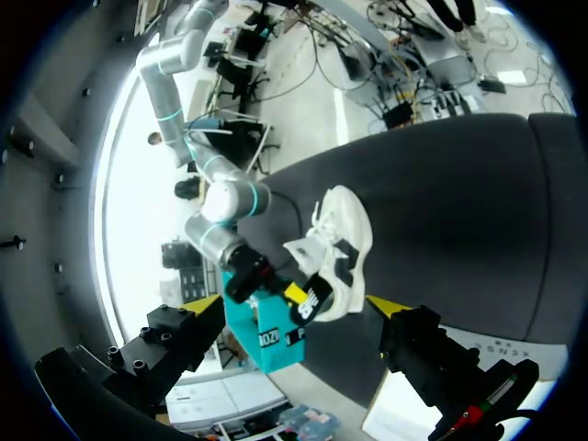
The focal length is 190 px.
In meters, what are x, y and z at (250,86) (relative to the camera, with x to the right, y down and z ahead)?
(-0.788, -2.427, 2.681)

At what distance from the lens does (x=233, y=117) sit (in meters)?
2.880

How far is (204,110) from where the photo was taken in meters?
2.879

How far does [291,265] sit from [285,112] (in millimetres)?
2127

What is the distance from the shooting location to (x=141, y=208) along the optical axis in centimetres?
238.1

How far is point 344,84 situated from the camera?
0.893 metres

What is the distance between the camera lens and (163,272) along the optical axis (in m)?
2.387

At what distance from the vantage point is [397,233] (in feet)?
1.084

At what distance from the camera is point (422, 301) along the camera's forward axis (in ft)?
0.919

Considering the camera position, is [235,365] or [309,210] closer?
[309,210]

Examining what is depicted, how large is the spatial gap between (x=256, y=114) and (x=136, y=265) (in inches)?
125.69

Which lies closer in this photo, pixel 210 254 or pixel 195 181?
pixel 210 254

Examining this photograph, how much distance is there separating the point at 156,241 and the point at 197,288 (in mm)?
1015

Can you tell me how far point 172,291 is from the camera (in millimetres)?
2368

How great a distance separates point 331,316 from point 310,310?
0.055 m

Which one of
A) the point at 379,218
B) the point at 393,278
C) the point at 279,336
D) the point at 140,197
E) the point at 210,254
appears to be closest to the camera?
the point at 393,278

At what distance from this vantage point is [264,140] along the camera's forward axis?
2.438 m

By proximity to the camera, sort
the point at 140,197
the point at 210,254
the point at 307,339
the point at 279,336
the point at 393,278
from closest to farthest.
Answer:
1. the point at 393,278
2. the point at 210,254
3. the point at 279,336
4. the point at 307,339
5. the point at 140,197

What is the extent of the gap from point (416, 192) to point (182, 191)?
3.162 meters

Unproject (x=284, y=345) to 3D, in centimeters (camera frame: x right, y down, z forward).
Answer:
(-3.5, 37.3, 52.2)

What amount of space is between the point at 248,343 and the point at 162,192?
2930 millimetres

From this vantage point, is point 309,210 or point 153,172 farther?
point 153,172

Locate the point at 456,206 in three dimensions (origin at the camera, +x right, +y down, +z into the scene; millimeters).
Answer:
(260, -32, 234)
